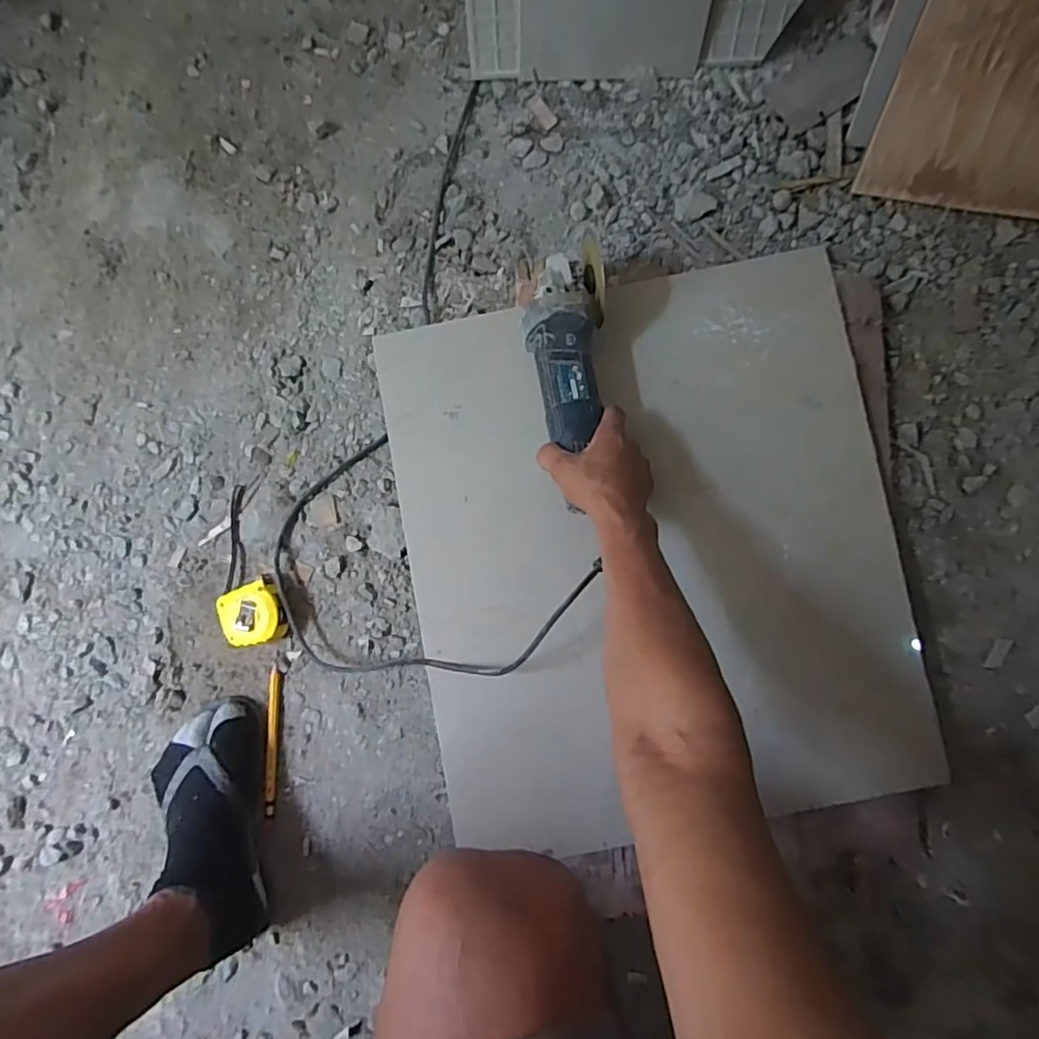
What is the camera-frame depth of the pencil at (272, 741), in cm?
66.3
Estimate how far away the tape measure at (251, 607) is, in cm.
66.9
